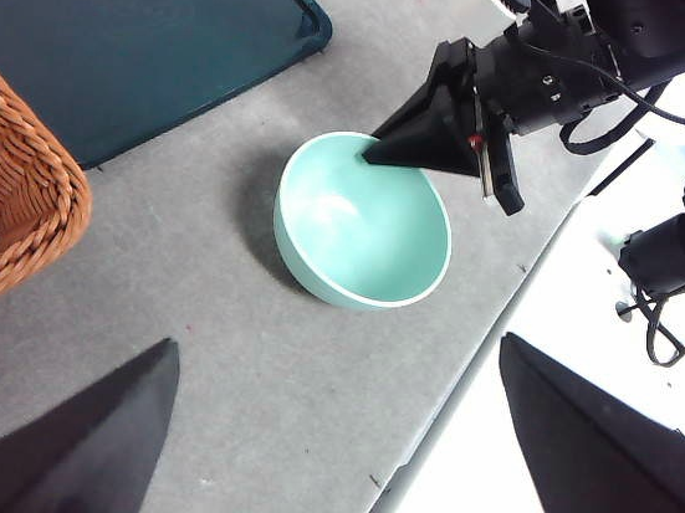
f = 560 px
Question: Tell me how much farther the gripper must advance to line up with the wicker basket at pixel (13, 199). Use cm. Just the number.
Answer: 15.9

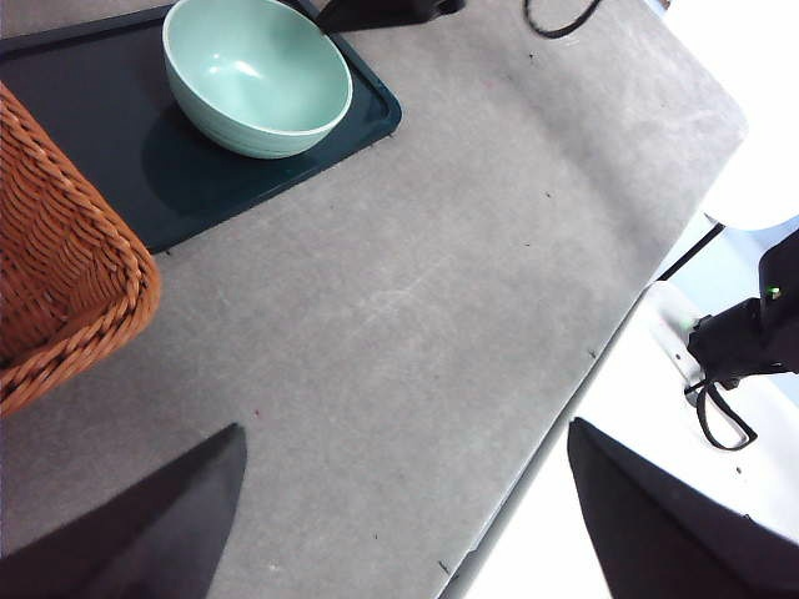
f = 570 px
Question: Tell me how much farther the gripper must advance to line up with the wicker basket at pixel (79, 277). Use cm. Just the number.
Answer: 16.1

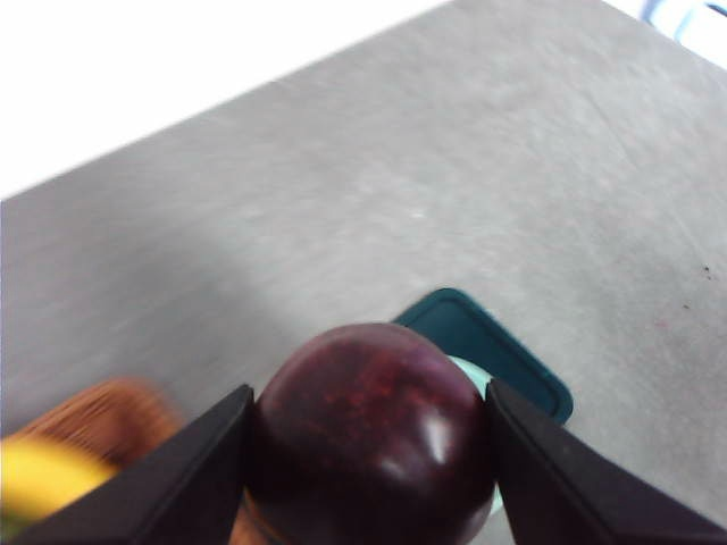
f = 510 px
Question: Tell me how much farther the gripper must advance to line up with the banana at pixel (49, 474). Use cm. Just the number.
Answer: 15.5

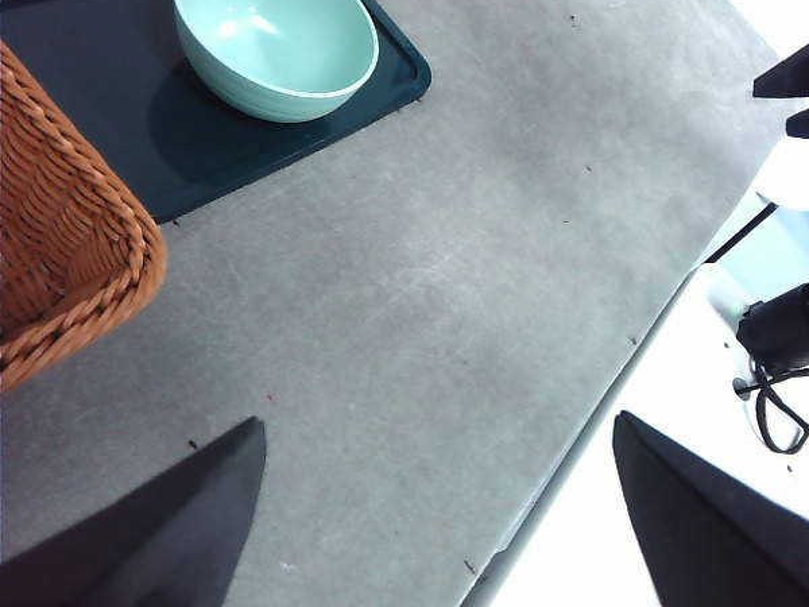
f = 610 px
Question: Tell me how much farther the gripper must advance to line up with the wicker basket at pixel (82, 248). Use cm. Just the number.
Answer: 15.8

